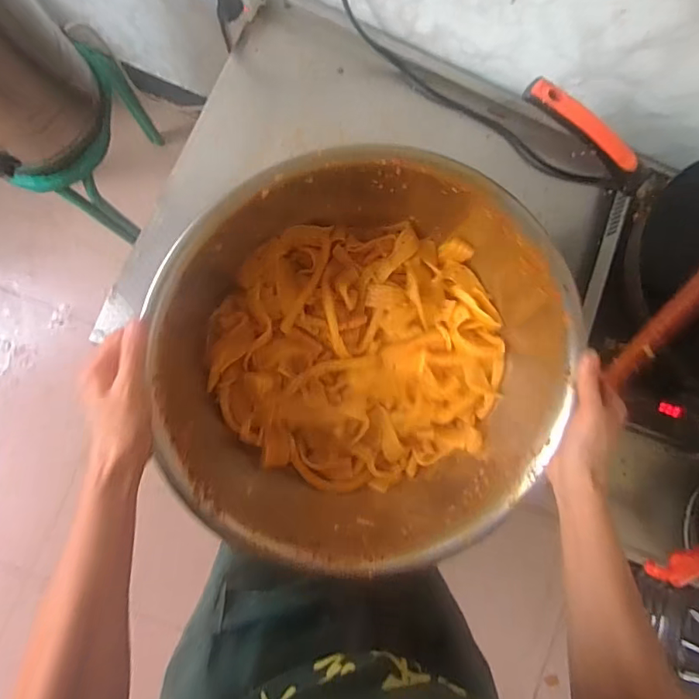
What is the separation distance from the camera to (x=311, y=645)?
0.485m

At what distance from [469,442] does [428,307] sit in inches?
6.26

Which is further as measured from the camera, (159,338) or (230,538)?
(230,538)

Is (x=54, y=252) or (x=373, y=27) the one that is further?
(x=54, y=252)

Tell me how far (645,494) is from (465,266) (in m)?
0.478

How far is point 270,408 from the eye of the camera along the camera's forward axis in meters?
0.539

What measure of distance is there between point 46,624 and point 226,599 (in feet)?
0.775

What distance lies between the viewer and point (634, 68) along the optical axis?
567 mm

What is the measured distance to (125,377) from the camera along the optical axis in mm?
390

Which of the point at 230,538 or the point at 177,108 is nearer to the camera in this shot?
the point at 230,538

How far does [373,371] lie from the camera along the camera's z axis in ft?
1.761

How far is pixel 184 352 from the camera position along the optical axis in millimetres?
471

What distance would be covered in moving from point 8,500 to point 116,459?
1248 mm

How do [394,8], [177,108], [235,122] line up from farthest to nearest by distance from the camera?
1. [177,108]
2. [235,122]
3. [394,8]

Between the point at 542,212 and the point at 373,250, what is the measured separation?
0.354 metres

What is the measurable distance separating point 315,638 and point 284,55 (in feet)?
2.423

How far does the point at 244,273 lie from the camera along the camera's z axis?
0.517 m

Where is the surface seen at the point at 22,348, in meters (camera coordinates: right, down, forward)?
(-0.828, -0.009, 1.281)

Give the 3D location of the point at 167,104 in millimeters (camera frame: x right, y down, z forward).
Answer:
(-458, -621, 1208)

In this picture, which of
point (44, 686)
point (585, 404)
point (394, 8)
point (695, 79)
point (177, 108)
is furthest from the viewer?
point (177, 108)

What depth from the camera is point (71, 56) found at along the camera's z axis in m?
0.704

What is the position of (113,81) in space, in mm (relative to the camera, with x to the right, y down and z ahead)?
(-443, -506, 901)

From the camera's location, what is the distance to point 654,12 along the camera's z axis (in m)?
0.492
